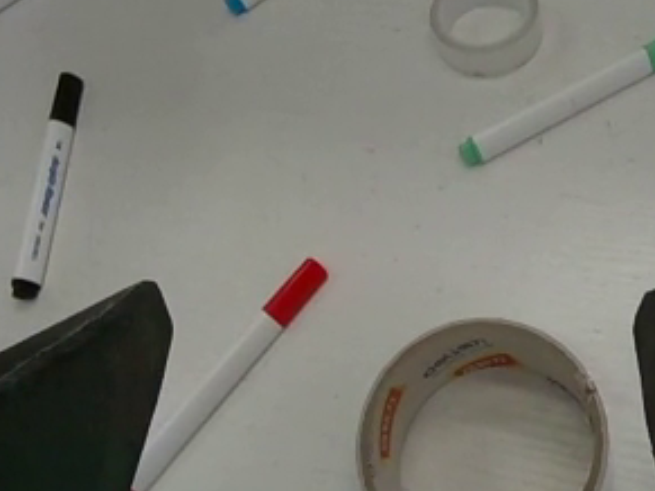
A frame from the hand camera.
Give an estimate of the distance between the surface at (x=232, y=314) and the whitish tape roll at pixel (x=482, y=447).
12.5 cm
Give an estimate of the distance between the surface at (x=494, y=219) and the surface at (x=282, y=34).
15.6 cm
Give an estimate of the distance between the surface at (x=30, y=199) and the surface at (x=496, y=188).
22.6 cm
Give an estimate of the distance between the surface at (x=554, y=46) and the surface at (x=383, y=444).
20.2 cm
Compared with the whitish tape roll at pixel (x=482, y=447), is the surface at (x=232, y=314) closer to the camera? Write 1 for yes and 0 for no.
0
